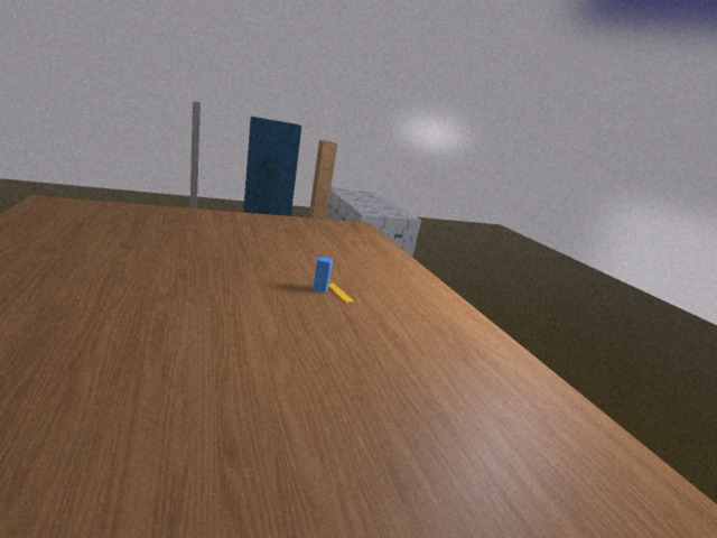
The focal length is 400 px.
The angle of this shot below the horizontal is 21°.
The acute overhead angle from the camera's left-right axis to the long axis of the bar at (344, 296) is 58°.
